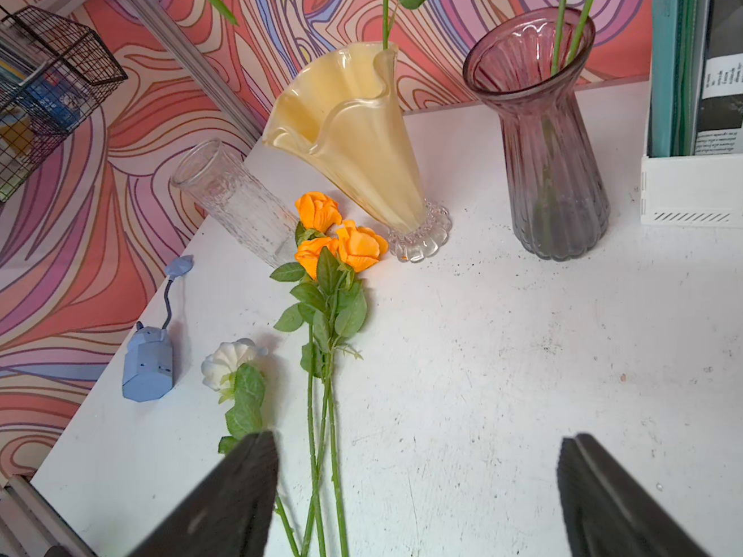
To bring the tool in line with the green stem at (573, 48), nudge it right.
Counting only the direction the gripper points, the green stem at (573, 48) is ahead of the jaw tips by 0.245m.
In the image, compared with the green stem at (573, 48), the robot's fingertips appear lower.
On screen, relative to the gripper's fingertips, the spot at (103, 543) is lower.
